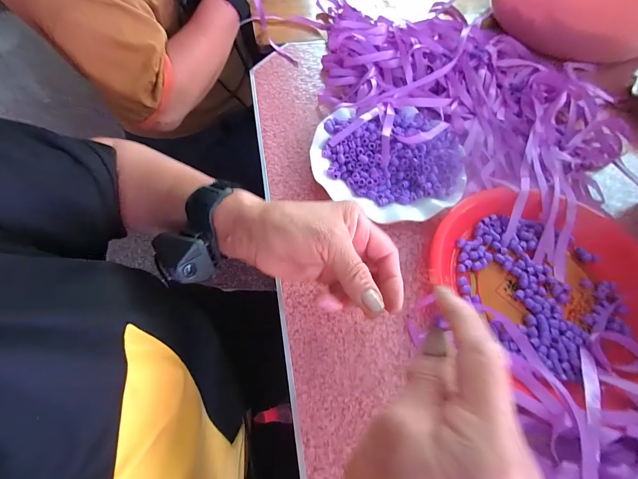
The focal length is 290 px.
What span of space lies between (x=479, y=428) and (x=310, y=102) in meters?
0.424

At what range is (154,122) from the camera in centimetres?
43.1

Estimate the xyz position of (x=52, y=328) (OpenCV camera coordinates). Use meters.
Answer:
(-0.157, 0.053, 0.170)

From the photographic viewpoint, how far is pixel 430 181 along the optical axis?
0.332 meters

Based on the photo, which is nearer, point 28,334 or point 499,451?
point 499,451

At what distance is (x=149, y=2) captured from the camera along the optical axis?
1.187 ft

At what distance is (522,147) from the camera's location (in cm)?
36.3

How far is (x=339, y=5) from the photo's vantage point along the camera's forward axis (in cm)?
53.3

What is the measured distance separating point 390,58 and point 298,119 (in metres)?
0.155

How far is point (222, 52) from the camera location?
1.394ft

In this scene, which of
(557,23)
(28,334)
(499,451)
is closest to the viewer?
(499,451)

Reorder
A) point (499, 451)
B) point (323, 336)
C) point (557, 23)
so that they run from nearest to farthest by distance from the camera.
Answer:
1. point (499, 451)
2. point (323, 336)
3. point (557, 23)

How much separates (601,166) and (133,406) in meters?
0.568

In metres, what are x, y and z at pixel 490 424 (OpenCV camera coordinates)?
(0.069, 0.075, 0.116)

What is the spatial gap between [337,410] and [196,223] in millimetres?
197

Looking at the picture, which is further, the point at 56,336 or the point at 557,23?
the point at 557,23

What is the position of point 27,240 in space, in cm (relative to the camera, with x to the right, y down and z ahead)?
(-20.2, 0.1, 19.9)

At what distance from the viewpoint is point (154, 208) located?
0.277 m

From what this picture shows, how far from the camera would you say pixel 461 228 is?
0.317 m

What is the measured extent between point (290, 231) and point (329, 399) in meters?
0.154

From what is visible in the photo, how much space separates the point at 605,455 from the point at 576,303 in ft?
0.425

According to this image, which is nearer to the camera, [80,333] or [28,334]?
[28,334]

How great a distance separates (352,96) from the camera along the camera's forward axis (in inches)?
16.20
